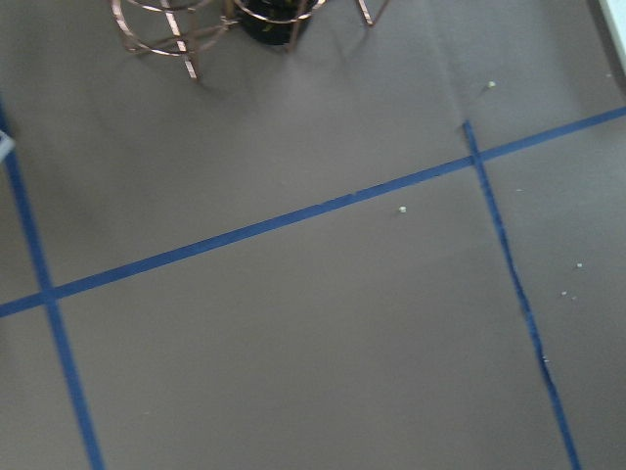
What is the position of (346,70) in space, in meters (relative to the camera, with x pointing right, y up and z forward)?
(0.032, 0.160, 0.437)

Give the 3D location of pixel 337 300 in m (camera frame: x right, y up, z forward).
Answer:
(0.022, -0.057, 0.416)

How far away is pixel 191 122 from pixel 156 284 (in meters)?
0.14

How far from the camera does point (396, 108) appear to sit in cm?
44.5

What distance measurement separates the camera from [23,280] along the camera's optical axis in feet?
1.19

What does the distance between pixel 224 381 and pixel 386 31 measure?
0.36 metres

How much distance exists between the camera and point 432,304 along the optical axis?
0.43 metres

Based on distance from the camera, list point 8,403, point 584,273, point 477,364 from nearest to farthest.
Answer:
point 8,403 < point 477,364 < point 584,273

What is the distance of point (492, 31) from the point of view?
0.47 meters

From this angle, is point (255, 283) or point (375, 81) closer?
point (255, 283)

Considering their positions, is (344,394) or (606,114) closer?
(344,394)

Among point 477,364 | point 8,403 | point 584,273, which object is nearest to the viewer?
point 8,403

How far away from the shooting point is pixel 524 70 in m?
0.48

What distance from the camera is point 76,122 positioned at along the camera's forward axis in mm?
383

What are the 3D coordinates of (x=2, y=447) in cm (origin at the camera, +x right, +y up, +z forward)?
(-24.1, -16.3, 35.0)

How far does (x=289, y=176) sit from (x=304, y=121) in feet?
0.18

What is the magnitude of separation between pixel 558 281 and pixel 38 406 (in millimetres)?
487

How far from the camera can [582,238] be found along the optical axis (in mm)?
474

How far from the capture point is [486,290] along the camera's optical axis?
448 millimetres

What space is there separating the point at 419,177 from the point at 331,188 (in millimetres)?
90

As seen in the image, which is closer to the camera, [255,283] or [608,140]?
[255,283]

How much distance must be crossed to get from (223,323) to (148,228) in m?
0.10

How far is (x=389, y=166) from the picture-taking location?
43.8 centimetres
